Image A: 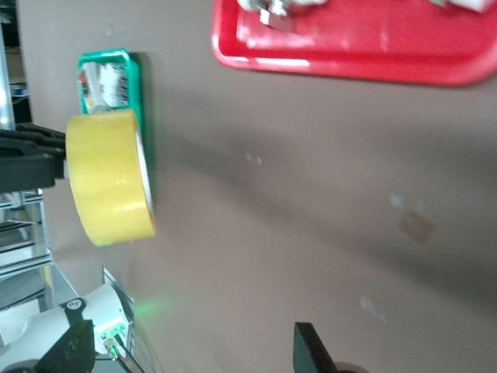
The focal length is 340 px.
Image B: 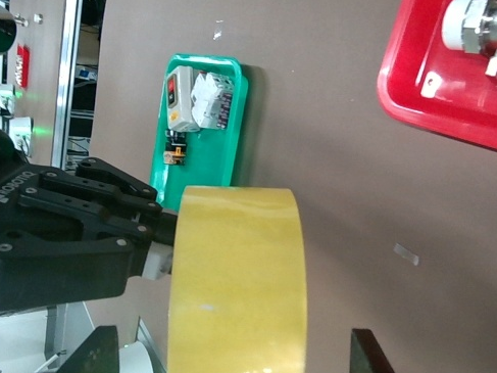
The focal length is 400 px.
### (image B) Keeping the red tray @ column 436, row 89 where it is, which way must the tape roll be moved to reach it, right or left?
Right

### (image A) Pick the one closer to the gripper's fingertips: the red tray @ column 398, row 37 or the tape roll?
The tape roll

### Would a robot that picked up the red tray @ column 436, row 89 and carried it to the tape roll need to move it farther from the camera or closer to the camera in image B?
Closer

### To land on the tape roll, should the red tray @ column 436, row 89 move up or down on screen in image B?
Down

